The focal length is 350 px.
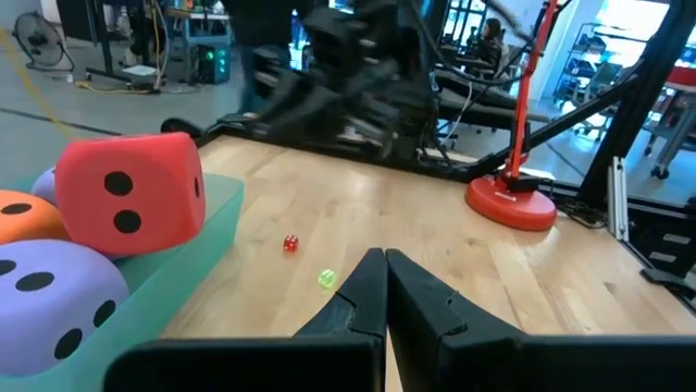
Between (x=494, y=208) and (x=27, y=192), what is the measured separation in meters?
0.559

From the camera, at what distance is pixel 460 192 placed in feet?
2.087

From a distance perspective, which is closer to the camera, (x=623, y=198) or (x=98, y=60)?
(x=623, y=198)

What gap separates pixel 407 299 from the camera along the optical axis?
0.076 metres

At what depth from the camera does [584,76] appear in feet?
15.426

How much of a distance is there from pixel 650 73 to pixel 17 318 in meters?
0.800

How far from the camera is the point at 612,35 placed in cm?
443.4

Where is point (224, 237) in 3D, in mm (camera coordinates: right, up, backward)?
(-130, -39, -362)

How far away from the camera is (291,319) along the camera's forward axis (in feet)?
1.024

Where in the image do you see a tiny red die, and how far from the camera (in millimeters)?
[290,244], 398 millimeters

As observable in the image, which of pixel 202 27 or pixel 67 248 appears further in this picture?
pixel 202 27

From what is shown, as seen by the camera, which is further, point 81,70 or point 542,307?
point 81,70

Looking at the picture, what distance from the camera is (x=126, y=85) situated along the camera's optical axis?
12.603 ft

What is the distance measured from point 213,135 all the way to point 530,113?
95.6cm

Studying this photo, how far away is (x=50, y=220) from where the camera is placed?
260 millimetres

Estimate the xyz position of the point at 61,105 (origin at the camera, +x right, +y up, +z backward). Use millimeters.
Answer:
(-2501, 815, -3003)

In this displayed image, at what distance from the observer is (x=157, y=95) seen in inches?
147.53

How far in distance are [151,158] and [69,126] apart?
3159mm

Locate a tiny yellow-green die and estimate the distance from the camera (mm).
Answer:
(327, 279), 364 mm
